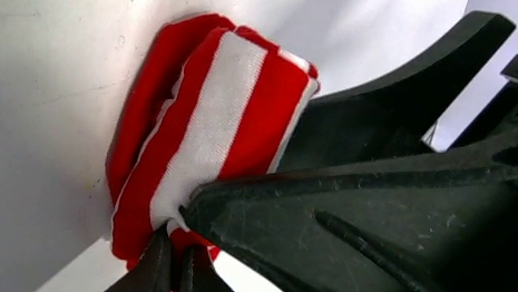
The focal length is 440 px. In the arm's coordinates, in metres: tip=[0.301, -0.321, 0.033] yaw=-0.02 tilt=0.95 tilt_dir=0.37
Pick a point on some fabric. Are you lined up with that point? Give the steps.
Fabric: pixel (217, 99)
Going straight down, the gripper lands at: (182, 243)
Error right in the picture ≈ 0.012 m
Error up in the picture ≈ 0.049 m
Picture right, in the arm's axes = (cos(yaw), sin(yaw)) = (cos(-0.02), sin(-0.02)) = (1.000, -0.020)
Picture up, in the arm's axes = (-sin(yaw), cos(yaw)) = (0.020, 1.000)
Move = error right * picture right + error up * picture up = 0.012 * (1.000, -0.020) + 0.049 * (0.020, 1.000) = (0.013, 0.049) m
New position = tip + move = (0.301, -0.321) + (0.013, 0.049) = (0.314, -0.272) m
Distance to move = sqrt(0.013^2 + 0.049^2) = 0.051 m
Lined up (within 0.02 m)? 0.051 >= 0.02, so no
